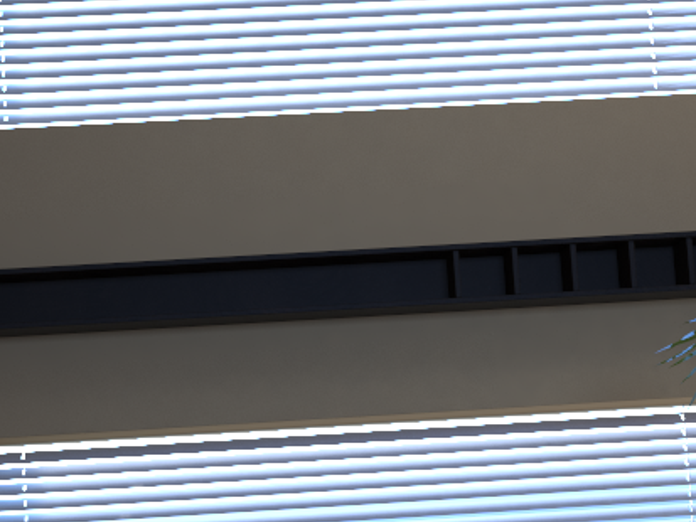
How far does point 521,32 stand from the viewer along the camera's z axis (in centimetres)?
614

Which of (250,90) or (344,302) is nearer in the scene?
(344,302)

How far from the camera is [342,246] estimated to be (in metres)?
5.56

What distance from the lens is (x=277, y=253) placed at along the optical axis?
553 centimetres

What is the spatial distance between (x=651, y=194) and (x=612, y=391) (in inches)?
29.7

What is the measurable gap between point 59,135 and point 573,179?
6.27 feet

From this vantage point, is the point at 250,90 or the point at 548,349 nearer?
the point at 548,349

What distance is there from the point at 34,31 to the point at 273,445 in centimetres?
189

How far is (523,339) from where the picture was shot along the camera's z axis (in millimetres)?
5549

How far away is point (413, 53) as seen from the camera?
6.09m

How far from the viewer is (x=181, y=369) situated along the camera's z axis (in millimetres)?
5425

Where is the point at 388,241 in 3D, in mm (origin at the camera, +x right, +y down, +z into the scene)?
(148, -68, 5576)

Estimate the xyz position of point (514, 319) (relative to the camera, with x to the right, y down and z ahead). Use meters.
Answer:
(0.61, 0.22, 5.56)

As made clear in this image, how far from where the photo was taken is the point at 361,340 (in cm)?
550

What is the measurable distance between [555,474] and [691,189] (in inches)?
47.0

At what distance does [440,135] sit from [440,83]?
0.47 m

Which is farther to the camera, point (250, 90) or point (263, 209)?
point (250, 90)

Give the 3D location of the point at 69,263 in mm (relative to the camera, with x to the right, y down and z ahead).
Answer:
(-1018, 9, 5465)

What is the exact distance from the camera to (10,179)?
5.51m

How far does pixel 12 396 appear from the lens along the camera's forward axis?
536 cm

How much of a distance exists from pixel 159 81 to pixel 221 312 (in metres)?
1.17
